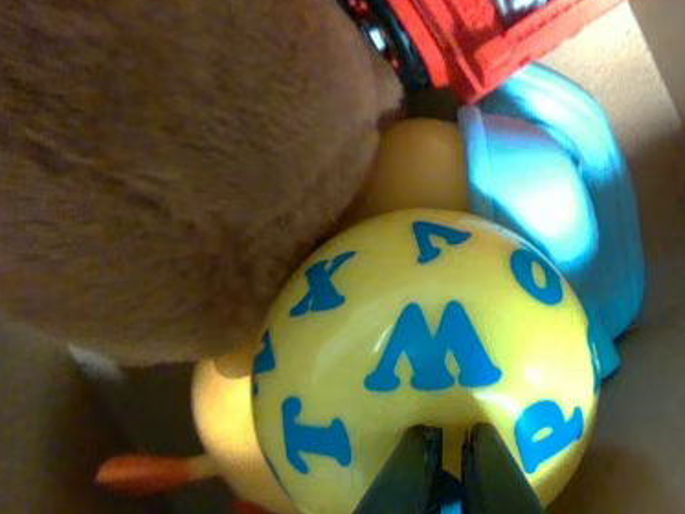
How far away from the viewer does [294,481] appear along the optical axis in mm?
104

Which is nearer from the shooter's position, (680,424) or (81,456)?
(680,424)

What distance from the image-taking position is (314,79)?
10.0 centimetres

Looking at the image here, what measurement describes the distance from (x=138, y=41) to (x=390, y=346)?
0.183ft

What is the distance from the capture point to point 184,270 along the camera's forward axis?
9.6cm

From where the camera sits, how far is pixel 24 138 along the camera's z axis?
0.080m

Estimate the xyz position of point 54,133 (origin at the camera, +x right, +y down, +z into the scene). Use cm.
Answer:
(-3.5, -1.6, 8.1)

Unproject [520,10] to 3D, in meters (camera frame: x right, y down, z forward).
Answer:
(0.032, -0.044, 0.101)

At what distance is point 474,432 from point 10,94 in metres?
0.075

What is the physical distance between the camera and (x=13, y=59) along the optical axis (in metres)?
0.078

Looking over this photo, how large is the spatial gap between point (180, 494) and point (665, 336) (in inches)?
5.51

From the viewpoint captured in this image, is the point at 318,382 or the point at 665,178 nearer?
the point at 318,382

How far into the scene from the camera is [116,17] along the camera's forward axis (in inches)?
3.33

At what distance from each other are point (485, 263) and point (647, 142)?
3.62 inches

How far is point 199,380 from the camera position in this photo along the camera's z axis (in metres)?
0.145

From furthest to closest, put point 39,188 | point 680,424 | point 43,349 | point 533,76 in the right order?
point 43,349, point 533,76, point 680,424, point 39,188

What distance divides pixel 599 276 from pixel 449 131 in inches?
2.12

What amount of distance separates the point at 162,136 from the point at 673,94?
0.443 feet

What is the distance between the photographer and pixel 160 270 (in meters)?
0.094

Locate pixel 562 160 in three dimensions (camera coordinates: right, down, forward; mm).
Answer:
(49, -21, 126)

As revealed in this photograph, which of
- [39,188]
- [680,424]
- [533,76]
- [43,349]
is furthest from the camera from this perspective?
[43,349]

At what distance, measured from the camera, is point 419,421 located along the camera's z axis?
9.0cm
